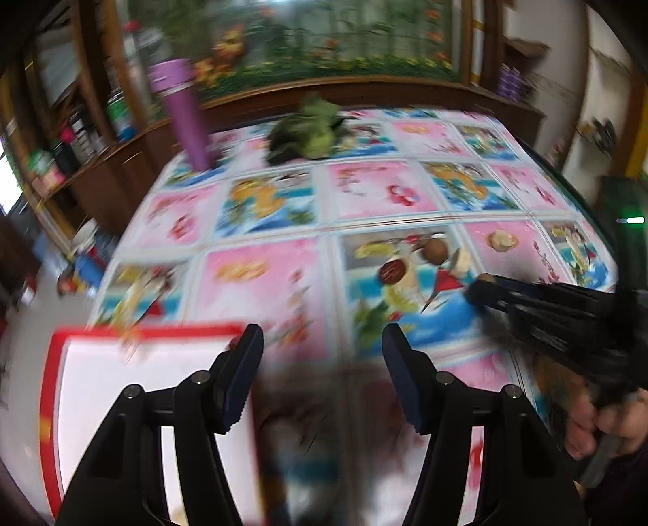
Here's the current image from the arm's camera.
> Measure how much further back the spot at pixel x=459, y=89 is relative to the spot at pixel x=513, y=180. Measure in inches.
24.1 inches
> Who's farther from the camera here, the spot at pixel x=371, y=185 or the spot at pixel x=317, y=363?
the spot at pixel x=371, y=185
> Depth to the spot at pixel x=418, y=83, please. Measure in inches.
36.3 inches
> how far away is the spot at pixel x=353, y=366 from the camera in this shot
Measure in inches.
6.8 inches
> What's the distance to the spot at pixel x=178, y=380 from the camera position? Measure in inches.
6.5 inches
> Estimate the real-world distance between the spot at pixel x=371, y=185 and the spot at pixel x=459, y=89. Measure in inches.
49.0 inches
